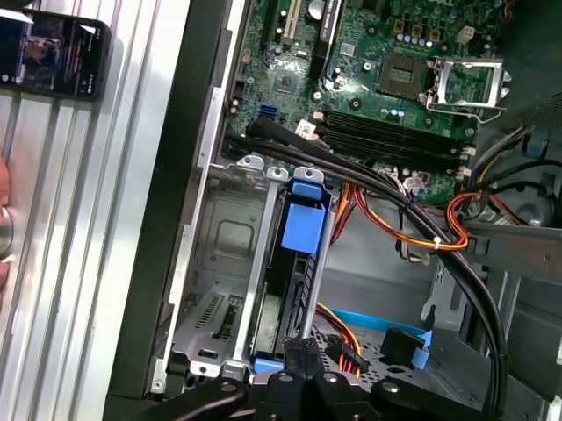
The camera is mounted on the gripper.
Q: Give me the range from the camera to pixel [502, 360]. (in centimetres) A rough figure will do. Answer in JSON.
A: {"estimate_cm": 23}
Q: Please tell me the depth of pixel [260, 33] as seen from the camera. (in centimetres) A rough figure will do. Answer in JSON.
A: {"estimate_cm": 34}
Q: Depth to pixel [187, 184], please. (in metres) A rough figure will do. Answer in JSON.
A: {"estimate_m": 0.18}
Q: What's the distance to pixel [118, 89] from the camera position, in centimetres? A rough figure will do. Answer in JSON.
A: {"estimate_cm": 35}
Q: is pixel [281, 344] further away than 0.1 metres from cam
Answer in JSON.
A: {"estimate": true}
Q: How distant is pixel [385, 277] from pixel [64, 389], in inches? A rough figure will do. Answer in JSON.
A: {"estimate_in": 14}
